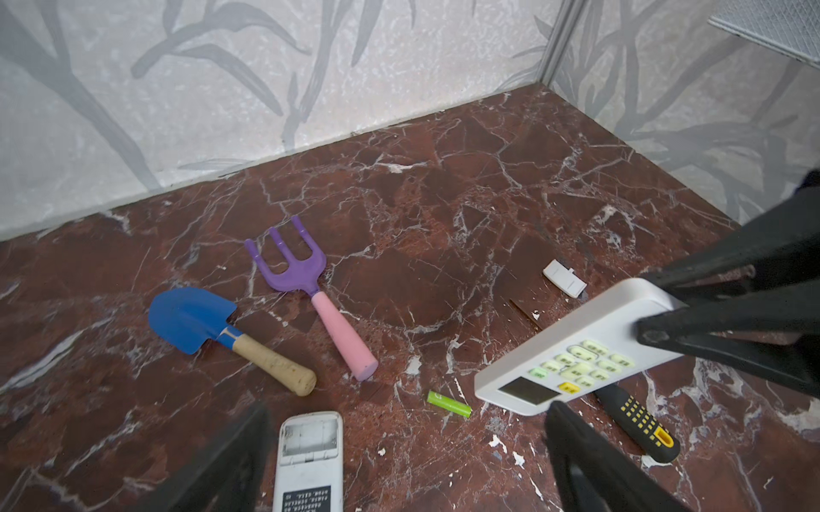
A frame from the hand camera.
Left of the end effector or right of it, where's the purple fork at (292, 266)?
Left.
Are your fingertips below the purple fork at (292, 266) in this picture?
Yes.
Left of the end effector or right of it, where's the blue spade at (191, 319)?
Left.
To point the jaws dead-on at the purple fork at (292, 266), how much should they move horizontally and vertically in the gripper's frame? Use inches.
Left: 5 in; down: 3 in.
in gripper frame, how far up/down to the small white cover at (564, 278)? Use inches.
Down: 4 in.
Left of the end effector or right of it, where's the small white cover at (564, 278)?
Right.
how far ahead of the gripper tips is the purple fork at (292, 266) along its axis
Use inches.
10 in.
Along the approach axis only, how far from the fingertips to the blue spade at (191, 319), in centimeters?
19 cm.
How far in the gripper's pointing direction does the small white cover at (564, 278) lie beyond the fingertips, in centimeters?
26 cm.
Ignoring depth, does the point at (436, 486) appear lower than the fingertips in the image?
Yes.
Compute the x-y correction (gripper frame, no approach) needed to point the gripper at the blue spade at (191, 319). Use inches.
Left: 9 in; down: 4 in.
